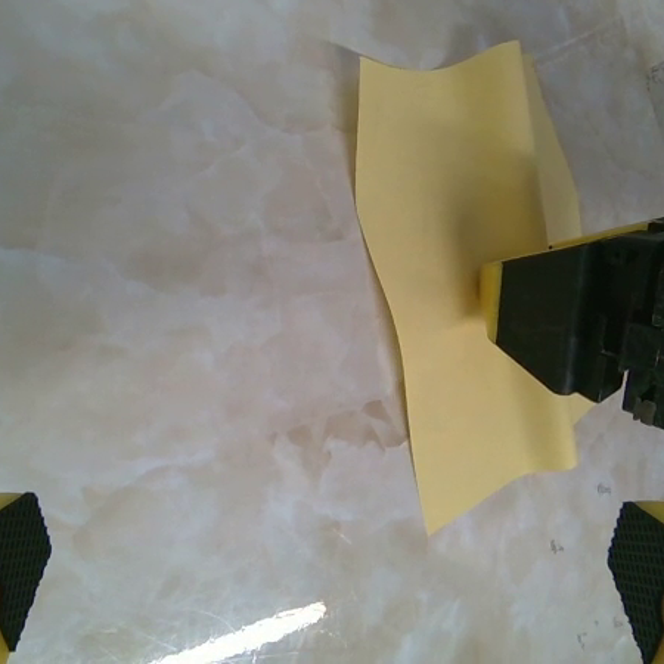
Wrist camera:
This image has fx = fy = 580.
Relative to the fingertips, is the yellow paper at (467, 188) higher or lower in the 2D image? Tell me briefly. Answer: The yellow paper at (467, 188) is higher in the 2D image.
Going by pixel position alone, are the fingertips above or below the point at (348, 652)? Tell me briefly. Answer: In the shot, the fingertips are above the point at (348, 652).
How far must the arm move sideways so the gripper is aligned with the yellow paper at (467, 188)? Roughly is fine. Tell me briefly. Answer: Should be 0.07 m right.
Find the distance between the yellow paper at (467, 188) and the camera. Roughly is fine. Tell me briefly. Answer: Somewhere near 0.27 m.
